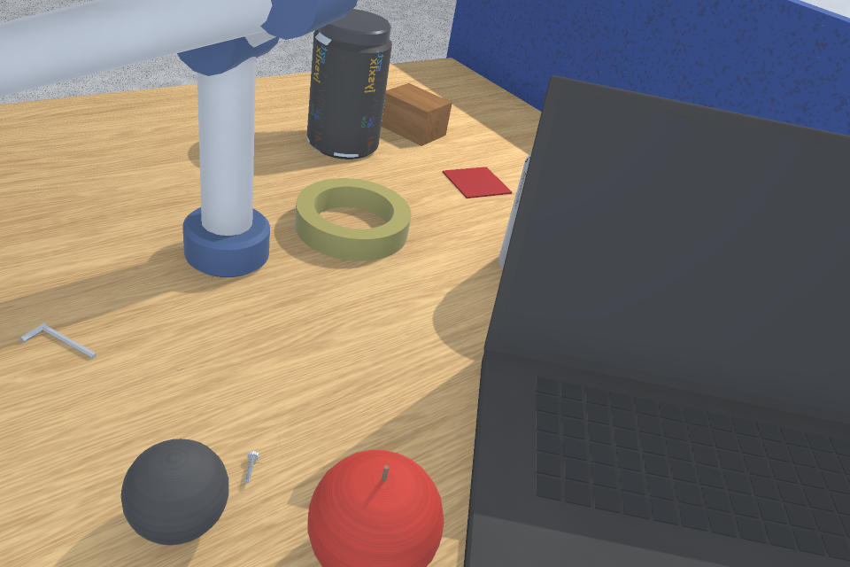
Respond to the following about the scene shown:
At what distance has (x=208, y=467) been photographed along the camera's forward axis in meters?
0.386

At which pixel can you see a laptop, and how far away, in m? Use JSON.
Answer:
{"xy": [668, 344], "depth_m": 0.546}

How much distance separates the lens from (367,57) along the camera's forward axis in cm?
72.8

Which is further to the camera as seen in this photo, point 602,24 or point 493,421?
point 602,24

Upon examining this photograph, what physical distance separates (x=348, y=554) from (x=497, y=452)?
0.486 ft

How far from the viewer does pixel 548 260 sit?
1.739 feet

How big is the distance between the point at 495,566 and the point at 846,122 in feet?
1.870

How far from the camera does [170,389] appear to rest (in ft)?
1.611

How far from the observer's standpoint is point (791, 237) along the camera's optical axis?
510 millimetres

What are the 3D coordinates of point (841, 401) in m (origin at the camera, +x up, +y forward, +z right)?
(-0.092, 0.552, 0.323)

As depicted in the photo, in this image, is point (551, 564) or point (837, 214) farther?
point (837, 214)

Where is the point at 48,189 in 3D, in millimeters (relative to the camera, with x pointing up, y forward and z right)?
(87, 659, -349)

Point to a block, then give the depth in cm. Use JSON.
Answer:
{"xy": [415, 113], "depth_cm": 84.3}

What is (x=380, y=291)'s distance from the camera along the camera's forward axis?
24.27 inches

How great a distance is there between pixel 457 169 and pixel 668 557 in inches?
19.69

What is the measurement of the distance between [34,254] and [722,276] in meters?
0.541

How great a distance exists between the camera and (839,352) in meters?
0.538

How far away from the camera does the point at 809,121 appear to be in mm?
725

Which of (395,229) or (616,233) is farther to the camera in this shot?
(395,229)
